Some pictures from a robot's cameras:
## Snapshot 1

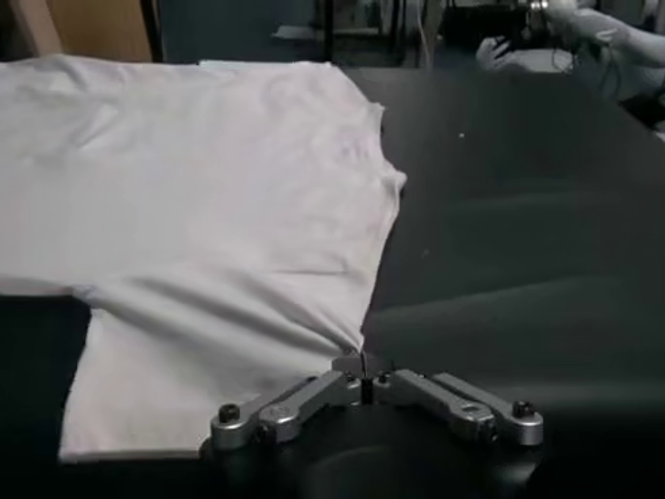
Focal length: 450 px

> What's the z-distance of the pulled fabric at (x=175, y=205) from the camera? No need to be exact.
The distance from the camera to the pulled fabric at (x=175, y=205) is 40 centimeters.
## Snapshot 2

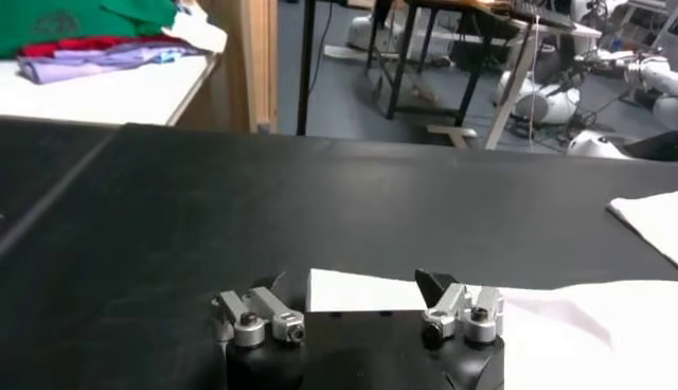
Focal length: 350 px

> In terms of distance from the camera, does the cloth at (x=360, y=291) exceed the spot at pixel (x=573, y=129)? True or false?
False.
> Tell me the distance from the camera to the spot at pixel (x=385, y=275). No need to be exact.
The image puts the spot at pixel (x=385, y=275) at a depth of 29 centimeters.
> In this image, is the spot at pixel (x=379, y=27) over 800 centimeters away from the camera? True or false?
False.
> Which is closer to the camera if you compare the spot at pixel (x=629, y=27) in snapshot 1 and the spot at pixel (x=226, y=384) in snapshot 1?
When the spot at pixel (x=629, y=27) in snapshot 1 and the spot at pixel (x=226, y=384) in snapshot 1 are compared by distance to the camera, the closer is the spot at pixel (x=226, y=384) in snapshot 1.
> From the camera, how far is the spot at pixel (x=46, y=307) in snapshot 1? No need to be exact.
The spot at pixel (x=46, y=307) in snapshot 1 appears at a camera distance of 31 centimeters.
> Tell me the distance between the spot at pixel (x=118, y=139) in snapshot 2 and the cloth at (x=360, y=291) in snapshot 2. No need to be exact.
The vector from the spot at pixel (x=118, y=139) in snapshot 2 to the cloth at (x=360, y=291) in snapshot 2 has a length of 32 centimeters.
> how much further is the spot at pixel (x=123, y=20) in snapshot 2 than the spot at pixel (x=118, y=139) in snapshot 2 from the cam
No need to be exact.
Depth-wise, the spot at pixel (x=123, y=20) in snapshot 2 exceeds the spot at pixel (x=118, y=139) in snapshot 2 by 18 centimeters.
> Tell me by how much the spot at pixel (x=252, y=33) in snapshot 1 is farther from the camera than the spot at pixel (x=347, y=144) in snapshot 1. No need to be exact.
The depth gap between the spot at pixel (x=347, y=144) in snapshot 1 and the farther spot at pixel (x=252, y=33) in snapshot 1 is 307 centimeters.
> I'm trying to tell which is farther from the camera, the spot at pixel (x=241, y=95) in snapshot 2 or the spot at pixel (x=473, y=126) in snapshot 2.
Given the spot at pixel (x=241, y=95) in snapshot 2 and the spot at pixel (x=473, y=126) in snapshot 2, the farther one from the lens is the spot at pixel (x=473, y=126) in snapshot 2.
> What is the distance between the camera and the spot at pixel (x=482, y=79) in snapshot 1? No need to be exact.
The range from the camera to the spot at pixel (x=482, y=79) in snapshot 1 is 66 centimeters.
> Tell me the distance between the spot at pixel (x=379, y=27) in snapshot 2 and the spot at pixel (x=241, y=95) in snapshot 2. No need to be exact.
Between the spot at pixel (x=379, y=27) in snapshot 2 and the spot at pixel (x=241, y=95) in snapshot 2, the distance is 291 centimeters.
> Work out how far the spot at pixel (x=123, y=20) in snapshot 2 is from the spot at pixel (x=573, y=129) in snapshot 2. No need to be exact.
As the crow flies, the spot at pixel (x=123, y=20) in snapshot 2 to the spot at pixel (x=573, y=129) in snapshot 2 is 284 centimeters.
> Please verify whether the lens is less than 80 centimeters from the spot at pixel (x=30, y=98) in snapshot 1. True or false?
True.
